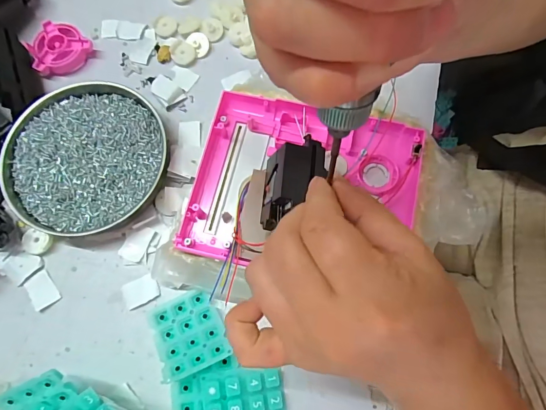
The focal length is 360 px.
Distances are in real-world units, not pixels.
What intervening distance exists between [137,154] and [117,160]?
0.060 feet

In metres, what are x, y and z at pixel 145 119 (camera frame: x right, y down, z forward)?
(-0.111, -0.074, 0.315)

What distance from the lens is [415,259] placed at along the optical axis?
0.169m

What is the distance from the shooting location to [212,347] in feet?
0.880

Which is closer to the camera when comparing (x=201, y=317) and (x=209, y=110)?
(x=201, y=317)

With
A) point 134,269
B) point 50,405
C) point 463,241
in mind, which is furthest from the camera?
point 134,269

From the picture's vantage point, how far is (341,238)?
153 mm

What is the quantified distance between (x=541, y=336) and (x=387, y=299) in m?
0.259

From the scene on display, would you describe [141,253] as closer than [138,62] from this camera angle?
Yes

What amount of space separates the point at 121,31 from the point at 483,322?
17.92 inches

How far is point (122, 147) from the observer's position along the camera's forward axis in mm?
309

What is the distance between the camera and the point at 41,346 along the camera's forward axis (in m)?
0.286

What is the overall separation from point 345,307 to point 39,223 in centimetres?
26.6

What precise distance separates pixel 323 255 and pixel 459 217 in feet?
0.552

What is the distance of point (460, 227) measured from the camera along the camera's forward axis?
0.272 m

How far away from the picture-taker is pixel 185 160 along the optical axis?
1.047 feet

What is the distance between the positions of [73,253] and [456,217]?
30.8 cm

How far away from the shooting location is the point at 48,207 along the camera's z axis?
0.987 feet

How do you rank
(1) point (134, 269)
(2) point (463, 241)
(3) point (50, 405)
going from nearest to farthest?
(3) point (50, 405) < (2) point (463, 241) < (1) point (134, 269)

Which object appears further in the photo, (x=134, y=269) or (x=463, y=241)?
(x=134, y=269)

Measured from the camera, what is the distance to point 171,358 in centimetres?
26.4

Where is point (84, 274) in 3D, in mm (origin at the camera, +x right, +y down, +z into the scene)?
(-157, 57, 302)

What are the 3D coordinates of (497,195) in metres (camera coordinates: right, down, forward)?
(0.229, -0.009, 0.374)
